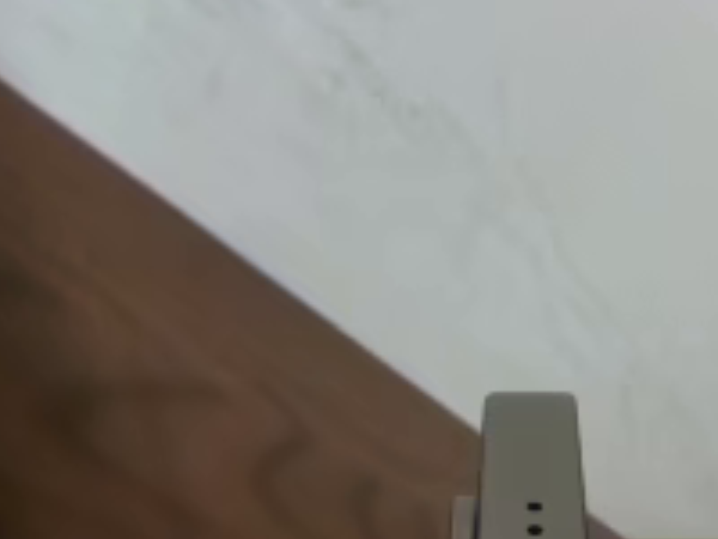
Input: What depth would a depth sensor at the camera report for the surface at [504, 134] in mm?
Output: Around 443 mm
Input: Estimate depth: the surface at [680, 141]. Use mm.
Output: Around 426 mm
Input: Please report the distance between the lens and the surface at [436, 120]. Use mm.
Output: Around 444 mm
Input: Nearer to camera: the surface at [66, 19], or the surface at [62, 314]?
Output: The surface at [66, 19]
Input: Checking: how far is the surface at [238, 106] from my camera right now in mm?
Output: Around 459 mm
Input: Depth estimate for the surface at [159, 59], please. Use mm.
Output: Around 440 mm
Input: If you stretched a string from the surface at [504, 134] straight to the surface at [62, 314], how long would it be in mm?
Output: Around 191 mm
